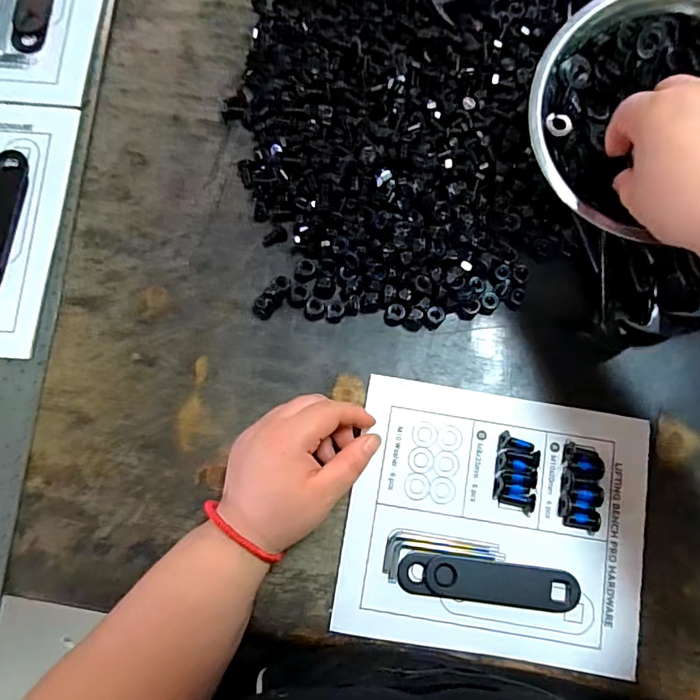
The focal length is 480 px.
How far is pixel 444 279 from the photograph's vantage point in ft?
1.303

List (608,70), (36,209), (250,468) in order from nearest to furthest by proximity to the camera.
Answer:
1. (250,468)
2. (608,70)
3. (36,209)

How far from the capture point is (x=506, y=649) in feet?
1.081

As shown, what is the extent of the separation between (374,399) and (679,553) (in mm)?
263

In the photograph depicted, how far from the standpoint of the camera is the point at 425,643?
0.333 meters

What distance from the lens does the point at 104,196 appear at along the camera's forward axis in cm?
44.8

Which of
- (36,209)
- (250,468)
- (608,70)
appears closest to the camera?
(250,468)

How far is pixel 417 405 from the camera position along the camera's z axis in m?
0.382

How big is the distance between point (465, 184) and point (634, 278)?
155 mm

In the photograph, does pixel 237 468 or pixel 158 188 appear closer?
pixel 237 468

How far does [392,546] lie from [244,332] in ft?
0.682

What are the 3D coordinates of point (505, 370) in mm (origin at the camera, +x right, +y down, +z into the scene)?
(128, 19, 391)

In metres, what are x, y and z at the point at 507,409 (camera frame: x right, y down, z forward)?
(0.128, 0.050, 0.381)

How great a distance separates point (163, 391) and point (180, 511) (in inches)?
3.80

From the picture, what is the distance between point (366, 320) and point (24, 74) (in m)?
0.376

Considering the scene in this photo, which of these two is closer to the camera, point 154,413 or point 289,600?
point 289,600

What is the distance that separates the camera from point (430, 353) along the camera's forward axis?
0.398 m

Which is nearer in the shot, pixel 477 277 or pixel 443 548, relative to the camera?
pixel 443 548

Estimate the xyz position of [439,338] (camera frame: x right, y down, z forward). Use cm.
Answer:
(7.5, -0.7, 40.0)

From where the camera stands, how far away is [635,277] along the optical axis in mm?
387

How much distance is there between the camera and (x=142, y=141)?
0.459m

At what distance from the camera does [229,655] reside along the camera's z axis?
305mm

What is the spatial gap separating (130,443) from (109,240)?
177mm
